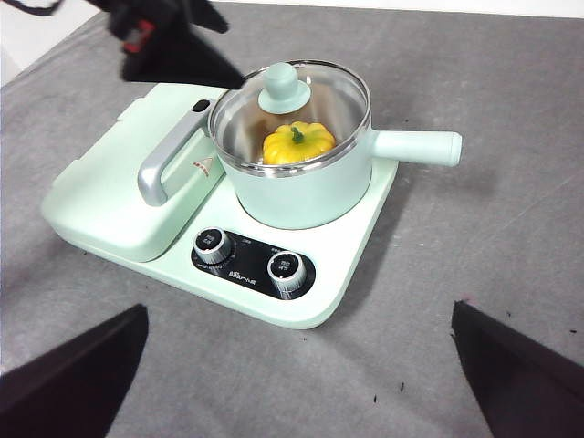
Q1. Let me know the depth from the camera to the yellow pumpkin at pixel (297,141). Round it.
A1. 42 cm or so.

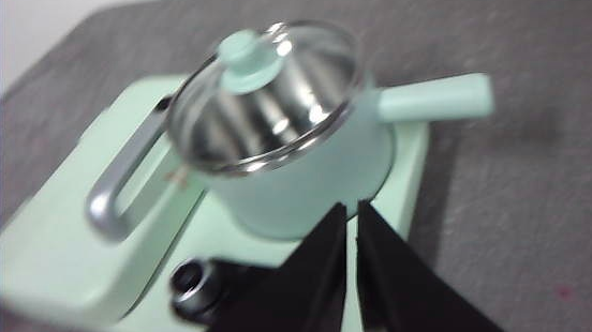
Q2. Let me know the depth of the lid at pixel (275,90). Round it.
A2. 34 cm or so.

